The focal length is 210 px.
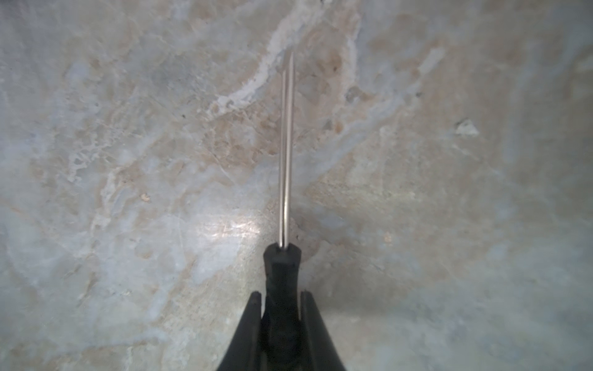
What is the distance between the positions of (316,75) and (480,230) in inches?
3.77

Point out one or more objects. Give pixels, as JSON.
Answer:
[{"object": "screwdriver", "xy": [282, 269]}]

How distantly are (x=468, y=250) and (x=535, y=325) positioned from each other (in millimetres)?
47

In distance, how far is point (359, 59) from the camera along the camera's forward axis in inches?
3.35

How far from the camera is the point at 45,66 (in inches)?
4.16

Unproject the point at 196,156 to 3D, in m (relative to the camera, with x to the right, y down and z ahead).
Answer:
(-0.046, -0.013, 0.103)

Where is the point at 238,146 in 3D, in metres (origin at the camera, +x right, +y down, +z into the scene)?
(-0.024, -0.017, 0.099)

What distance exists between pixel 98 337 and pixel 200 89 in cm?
16.4

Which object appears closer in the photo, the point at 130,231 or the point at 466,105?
the point at 466,105

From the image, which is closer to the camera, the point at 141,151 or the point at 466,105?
the point at 466,105

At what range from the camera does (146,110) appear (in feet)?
0.34

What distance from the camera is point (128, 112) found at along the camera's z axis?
0.10 metres

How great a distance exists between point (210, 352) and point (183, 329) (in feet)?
0.07

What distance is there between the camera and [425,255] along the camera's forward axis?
0.317 feet

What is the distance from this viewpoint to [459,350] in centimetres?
10.3

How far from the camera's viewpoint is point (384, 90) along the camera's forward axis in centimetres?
8.6

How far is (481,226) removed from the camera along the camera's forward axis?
0.09m
